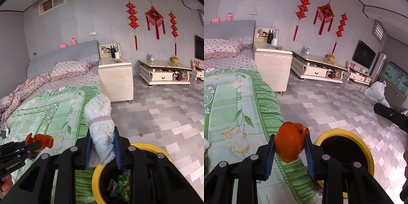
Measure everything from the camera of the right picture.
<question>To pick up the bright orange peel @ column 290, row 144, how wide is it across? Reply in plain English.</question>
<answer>3.1 cm</answer>
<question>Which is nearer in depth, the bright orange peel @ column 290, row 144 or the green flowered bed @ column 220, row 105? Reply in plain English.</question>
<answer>The bright orange peel is the nearer one.</answer>
